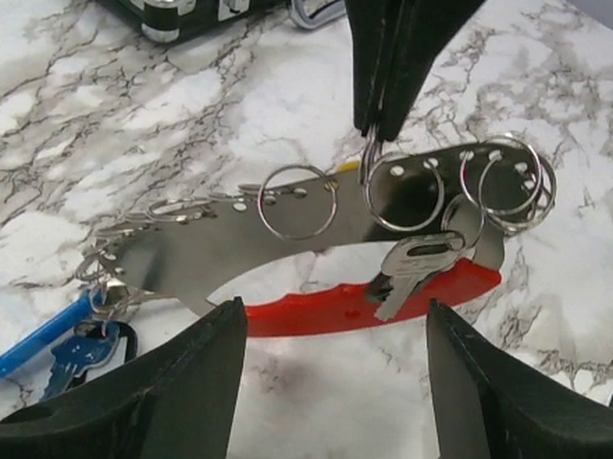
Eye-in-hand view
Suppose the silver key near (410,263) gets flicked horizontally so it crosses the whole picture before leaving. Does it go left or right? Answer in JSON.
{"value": "left"}
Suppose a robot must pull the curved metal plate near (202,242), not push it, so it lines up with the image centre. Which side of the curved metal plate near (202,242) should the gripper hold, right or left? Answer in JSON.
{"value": "right"}
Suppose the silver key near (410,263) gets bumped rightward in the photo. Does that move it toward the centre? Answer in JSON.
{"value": "no"}
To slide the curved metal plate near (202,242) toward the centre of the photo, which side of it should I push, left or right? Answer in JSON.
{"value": "left"}
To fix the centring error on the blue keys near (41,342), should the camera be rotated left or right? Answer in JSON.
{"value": "left"}
